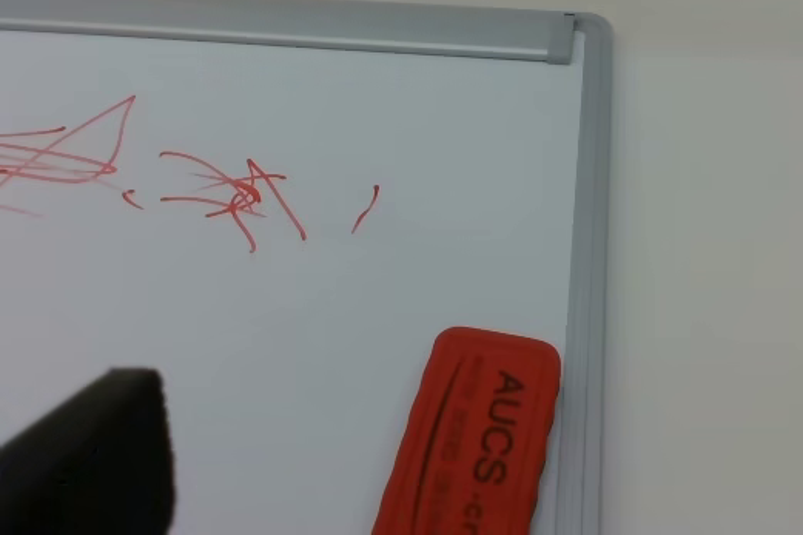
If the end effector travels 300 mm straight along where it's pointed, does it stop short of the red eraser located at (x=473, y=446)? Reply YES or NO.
NO
